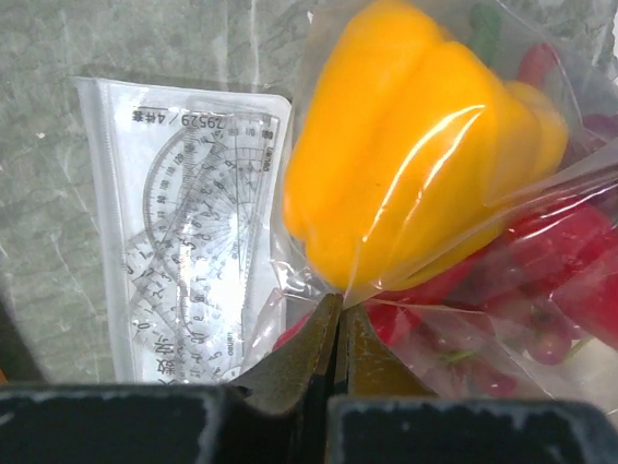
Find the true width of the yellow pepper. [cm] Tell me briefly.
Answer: The width of the yellow pepper is 5.6 centimetres.
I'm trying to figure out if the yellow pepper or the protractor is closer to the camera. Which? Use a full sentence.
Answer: Between the yellow pepper and the protractor, the lens is nearest to the yellow pepper.
